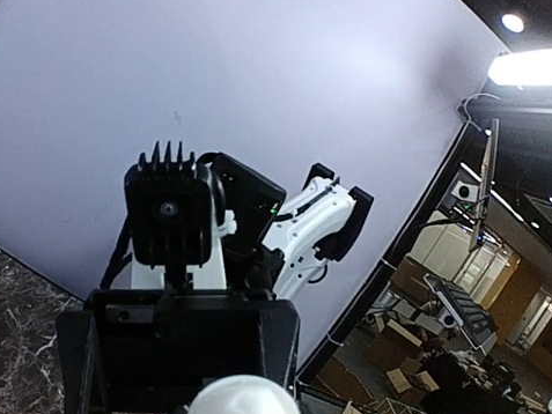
The real-world distance between the spot at pixel (182, 202) and the spot at pixel (330, 406) is approximately 85.5 cm.
Between the spot at pixel (245, 53) and the spot at pixel (330, 406), the one more in the foreground is the spot at pixel (245, 53).
The spot at pixel (317, 334) sits 83.4 cm from the camera.
The range from the camera to the spot at pixel (259, 45) is 69.1 cm.
